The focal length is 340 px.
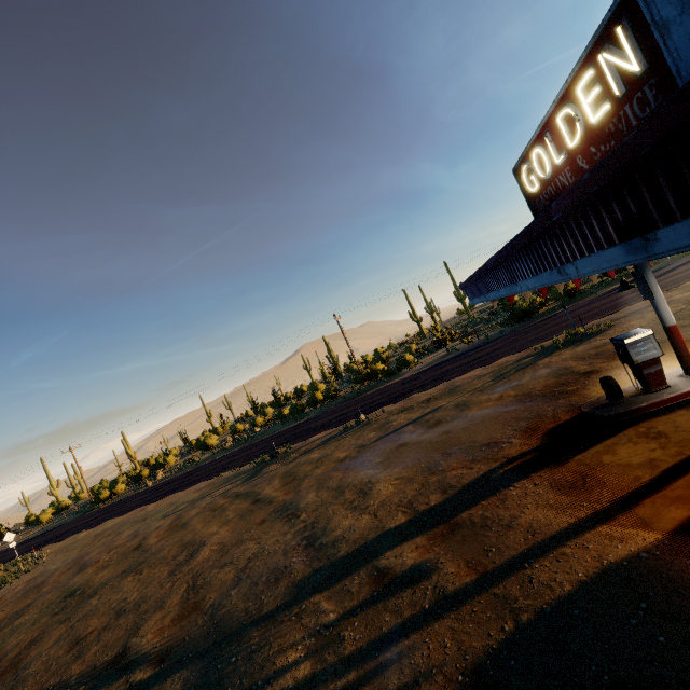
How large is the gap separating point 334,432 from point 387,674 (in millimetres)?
16250

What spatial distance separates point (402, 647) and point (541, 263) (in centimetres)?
585

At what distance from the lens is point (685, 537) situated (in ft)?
15.9

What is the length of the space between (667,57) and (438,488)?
890 centimetres

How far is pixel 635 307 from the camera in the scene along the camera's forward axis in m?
17.2

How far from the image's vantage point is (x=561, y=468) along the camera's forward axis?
774cm

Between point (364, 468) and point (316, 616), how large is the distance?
6.69m

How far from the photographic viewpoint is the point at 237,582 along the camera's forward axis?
30.4 feet

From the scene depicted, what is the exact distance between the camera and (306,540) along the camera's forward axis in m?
9.70

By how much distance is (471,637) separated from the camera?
482 cm

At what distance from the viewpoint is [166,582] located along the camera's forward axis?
11.4 metres

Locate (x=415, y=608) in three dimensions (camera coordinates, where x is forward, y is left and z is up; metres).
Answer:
(5.72, -1.17, -4.37)

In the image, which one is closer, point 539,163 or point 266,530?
point 539,163

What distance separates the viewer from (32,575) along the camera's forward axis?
2158cm

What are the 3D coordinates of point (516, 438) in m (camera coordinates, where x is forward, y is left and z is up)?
(10.03, -5.00, -2.71)

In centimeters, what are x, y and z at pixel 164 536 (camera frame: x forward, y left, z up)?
(1677, 878, -930)

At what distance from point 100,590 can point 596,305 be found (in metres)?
29.4

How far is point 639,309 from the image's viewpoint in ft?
54.2

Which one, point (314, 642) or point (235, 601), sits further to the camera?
point (235, 601)

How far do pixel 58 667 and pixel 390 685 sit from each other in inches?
410

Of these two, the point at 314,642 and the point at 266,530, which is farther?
the point at 266,530

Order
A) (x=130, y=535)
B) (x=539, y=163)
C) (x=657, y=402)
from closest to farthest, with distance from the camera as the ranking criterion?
(x=539, y=163)
(x=657, y=402)
(x=130, y=535)

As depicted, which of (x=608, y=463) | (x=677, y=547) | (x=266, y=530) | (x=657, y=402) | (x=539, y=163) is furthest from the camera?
(x=266, y=530)
